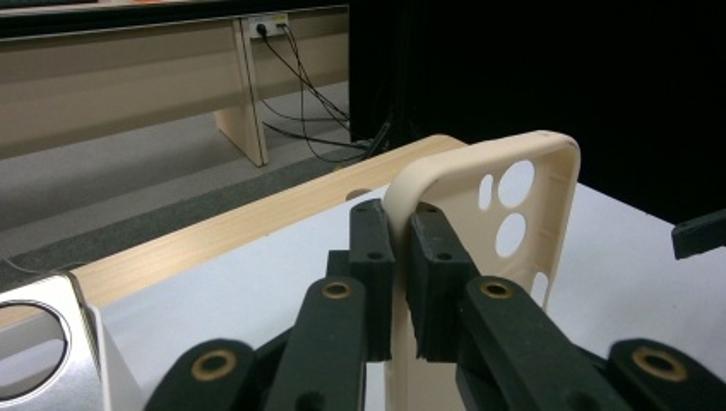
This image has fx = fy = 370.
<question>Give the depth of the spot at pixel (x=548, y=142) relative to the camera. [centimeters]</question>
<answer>16.1 centimeters</answer>
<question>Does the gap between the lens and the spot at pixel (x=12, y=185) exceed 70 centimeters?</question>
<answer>yes</answer>
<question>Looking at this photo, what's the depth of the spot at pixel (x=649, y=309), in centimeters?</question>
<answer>35.1 centimeters</answer>
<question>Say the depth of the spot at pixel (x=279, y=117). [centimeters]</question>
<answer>233.7 centimeters</answer>
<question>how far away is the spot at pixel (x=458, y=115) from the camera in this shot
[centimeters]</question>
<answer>138.5 centimeters</answer>
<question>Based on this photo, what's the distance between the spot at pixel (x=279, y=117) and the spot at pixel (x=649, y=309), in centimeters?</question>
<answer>223.7 centimeters</answer>
